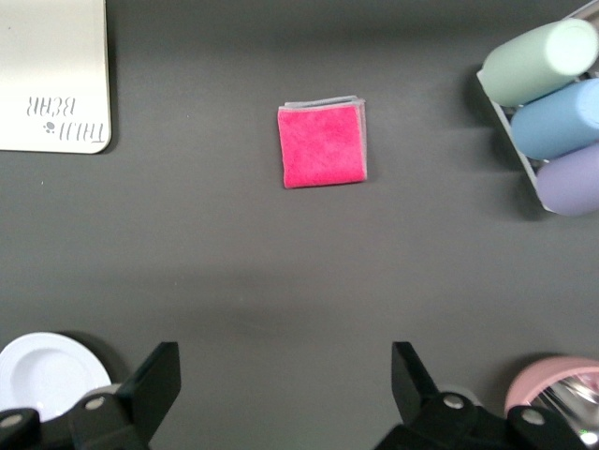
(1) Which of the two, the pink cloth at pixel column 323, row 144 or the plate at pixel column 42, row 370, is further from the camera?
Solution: The plate.
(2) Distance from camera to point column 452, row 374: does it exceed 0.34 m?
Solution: Yes.
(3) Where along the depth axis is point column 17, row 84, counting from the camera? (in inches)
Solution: 22.4 in.
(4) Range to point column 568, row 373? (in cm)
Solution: 46.0 cm.
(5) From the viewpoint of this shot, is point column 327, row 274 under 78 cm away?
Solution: Yes.
